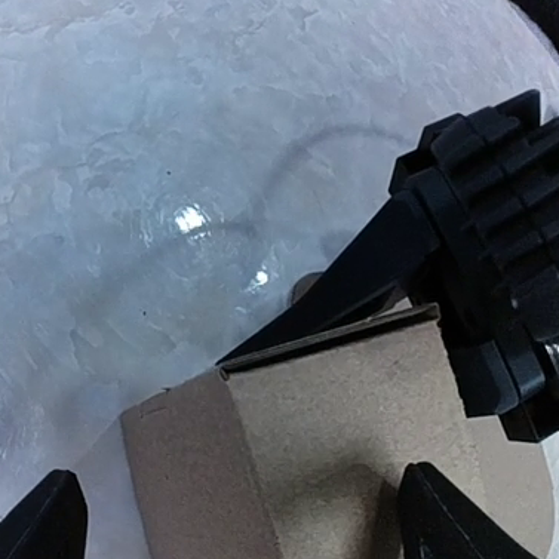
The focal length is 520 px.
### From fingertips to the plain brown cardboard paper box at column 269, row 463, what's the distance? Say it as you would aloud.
Ten millimetres

